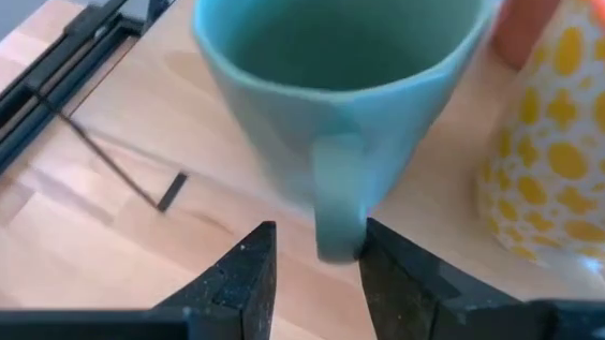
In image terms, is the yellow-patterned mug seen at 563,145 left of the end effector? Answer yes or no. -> no
